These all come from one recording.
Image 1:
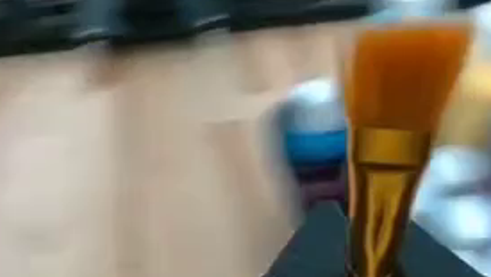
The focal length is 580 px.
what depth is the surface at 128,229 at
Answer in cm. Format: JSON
{"answer_cm": 38.3}
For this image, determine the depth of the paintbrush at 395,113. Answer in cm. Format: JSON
{"answer_cm": 7.1}
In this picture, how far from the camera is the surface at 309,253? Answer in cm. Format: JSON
{"answer_cm": 8.3}
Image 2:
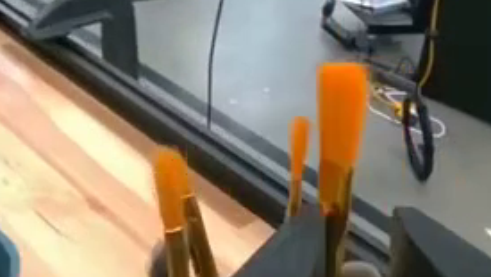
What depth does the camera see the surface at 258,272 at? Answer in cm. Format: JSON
{"answer_cm": 7.7}
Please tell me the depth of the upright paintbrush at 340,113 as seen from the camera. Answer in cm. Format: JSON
{"answer_cm": 10.2}
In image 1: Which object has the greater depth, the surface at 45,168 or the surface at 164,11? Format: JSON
{"answer": "surface at 164,11"}
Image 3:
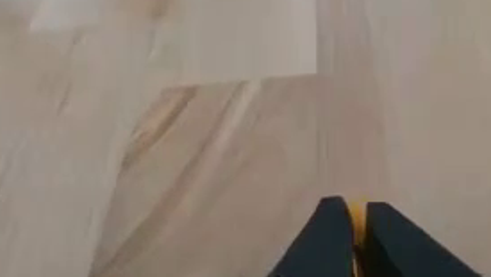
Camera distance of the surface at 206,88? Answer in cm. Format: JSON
{"answer_cm": 22.5}
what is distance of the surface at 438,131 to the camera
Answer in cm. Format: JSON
{"answer_cm": 18.9}
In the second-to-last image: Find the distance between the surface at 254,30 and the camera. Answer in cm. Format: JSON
{"answer_cm": 291.6}
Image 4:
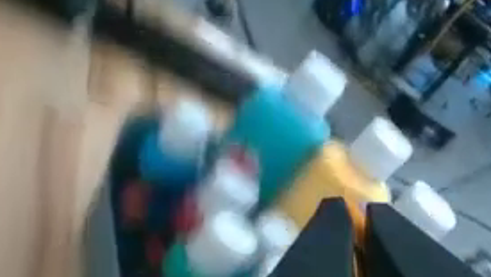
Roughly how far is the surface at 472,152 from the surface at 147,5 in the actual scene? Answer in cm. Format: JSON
{"answer_cm": 467.3}
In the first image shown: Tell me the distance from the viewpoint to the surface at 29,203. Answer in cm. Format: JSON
{"answer_cm": 40.5}
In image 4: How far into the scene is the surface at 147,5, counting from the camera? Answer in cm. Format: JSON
{"answer_cm": 67.3}
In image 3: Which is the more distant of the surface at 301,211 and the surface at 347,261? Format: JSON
{"answer": "surface at 301,211"}
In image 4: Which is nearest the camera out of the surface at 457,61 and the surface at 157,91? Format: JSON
{"answer": "surface at 157,91"}
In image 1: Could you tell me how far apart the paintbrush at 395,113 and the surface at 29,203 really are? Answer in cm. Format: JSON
{"answer_cm": 37.4}
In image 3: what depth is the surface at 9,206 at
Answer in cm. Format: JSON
{"answer_cm": 20.1}
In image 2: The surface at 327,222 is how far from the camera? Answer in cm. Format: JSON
{"answer_cm": 10.1}
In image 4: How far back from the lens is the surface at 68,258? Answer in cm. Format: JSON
{"answer_cm": 33.6}
